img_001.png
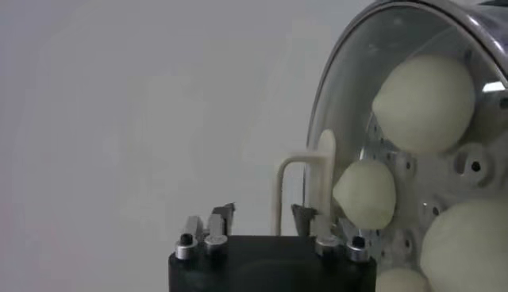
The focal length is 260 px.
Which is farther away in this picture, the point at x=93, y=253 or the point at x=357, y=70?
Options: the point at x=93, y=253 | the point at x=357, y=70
the point at x=93, y=253
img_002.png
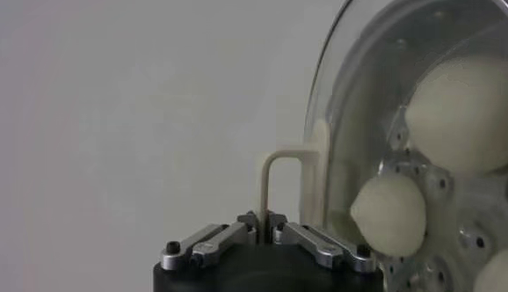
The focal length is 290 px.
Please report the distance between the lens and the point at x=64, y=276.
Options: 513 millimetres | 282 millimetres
513 millimetres
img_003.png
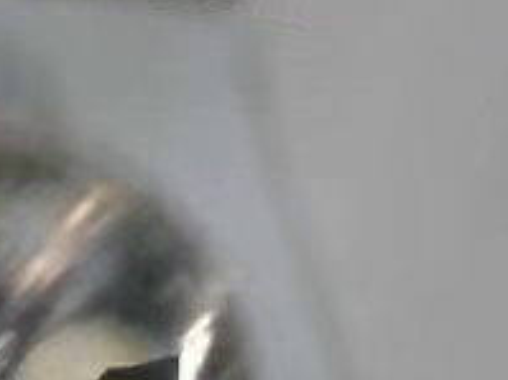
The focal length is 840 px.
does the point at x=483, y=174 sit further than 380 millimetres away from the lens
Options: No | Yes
Yes
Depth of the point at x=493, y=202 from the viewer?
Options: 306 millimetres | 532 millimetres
532 millimetres
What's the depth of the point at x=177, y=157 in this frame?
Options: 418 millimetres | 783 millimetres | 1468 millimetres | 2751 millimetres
783 millimetres
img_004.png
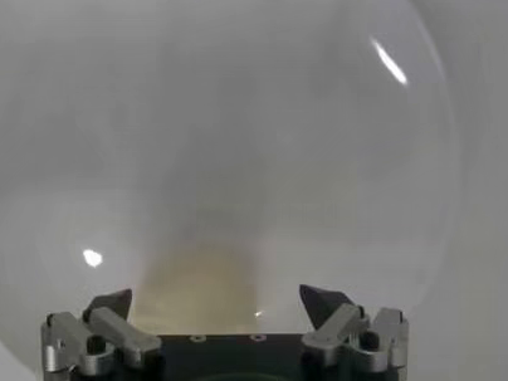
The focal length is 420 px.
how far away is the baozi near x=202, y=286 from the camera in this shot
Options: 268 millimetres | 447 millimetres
268 millimetres
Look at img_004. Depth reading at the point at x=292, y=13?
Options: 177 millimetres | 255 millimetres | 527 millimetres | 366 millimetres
255 millimetres
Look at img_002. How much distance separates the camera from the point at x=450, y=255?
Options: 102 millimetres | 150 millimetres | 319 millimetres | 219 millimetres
219 millimetres
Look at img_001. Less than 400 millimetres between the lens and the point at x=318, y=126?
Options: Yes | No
Yes
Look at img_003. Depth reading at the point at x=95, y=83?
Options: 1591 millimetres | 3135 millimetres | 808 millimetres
808 millimetres
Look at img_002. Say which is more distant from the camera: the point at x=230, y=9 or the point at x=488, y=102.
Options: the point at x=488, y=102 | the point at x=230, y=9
the point at x=230, y=9
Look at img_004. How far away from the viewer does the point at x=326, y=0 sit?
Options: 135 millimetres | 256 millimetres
256 millimetres
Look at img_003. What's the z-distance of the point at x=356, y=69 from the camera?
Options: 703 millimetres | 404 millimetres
703 millimetres
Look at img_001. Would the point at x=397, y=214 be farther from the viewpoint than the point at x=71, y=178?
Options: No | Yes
No
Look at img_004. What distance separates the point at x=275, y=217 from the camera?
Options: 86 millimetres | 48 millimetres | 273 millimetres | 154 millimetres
273 millimetres
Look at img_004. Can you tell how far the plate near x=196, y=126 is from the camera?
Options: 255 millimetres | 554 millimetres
255 millimetres
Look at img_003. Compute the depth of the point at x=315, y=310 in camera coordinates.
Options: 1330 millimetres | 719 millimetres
719 millimetres
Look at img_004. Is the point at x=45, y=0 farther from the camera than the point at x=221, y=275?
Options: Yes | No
No
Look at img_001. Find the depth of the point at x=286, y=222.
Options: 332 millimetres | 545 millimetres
545 millimetres
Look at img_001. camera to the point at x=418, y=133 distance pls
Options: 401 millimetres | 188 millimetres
188 millimetres
